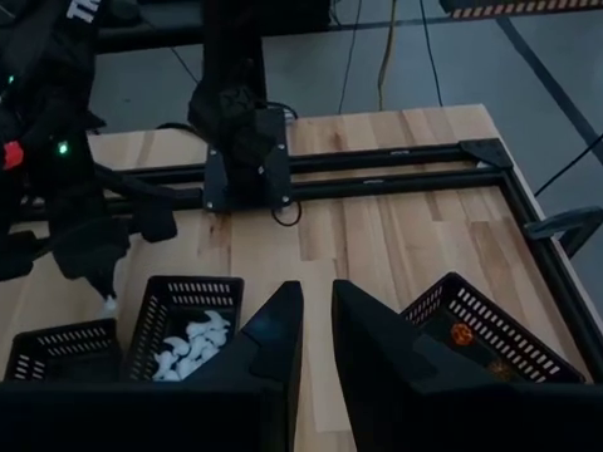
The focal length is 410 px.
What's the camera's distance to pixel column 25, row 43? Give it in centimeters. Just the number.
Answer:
31.4
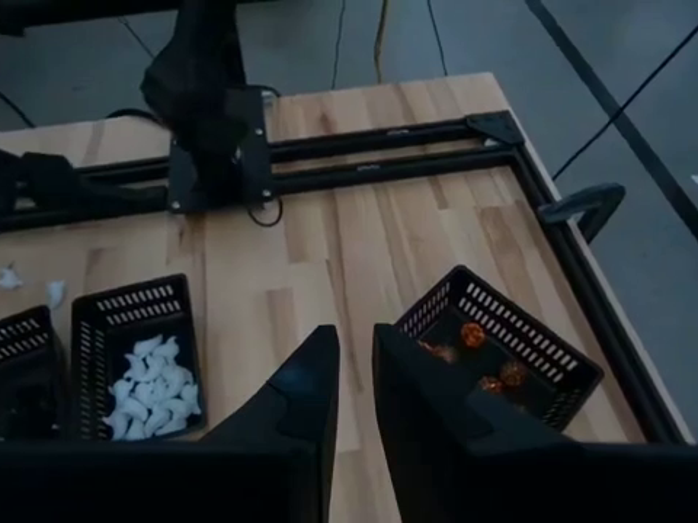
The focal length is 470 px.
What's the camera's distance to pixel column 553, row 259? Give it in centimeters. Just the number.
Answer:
54.8
